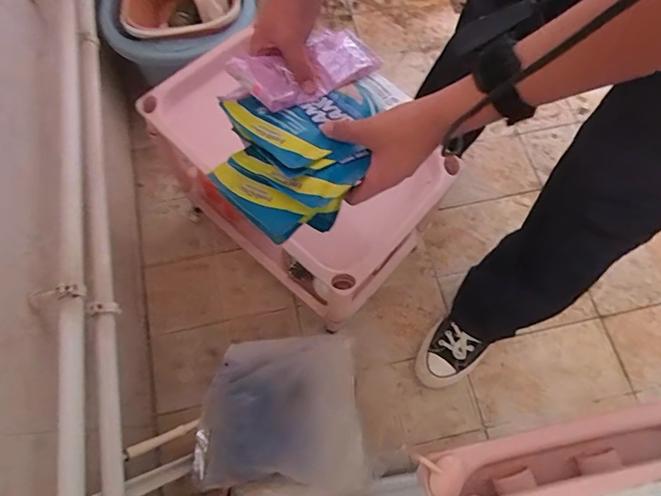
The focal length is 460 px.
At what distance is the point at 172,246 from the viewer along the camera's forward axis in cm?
94.8

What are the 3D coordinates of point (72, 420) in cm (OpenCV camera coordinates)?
(-29.4, 19.6, 51.1)

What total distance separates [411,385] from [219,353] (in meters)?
0.375

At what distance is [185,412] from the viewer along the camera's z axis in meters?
0.842

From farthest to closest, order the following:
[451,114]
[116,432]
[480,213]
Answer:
[480,213] → [116,432] → [451,114]

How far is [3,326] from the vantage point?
1.567ft

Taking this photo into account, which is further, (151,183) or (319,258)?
(151,183)

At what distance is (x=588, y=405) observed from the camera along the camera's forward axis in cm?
87.6

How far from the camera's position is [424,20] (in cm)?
121.0

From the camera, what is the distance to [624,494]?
1.142 ft

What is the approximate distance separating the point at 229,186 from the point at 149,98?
0.336 meters

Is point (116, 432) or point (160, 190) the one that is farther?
point (160, 190)

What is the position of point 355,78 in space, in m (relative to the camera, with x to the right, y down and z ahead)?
(0.028, -0.191, 0.518)

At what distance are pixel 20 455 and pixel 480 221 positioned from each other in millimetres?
875

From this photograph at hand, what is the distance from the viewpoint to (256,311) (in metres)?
0.910

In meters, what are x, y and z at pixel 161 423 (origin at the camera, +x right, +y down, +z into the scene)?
(-0.307, 0.320, 0.823)

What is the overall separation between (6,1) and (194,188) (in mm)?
400

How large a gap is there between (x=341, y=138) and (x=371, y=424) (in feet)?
1.855

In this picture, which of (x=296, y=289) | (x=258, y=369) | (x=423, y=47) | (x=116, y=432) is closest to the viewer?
(x=116, y=432)

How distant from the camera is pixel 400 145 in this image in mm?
441

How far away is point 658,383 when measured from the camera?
0.897 metres

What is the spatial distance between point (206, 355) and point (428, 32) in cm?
96.8

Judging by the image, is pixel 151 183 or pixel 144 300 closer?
pixel 144 300
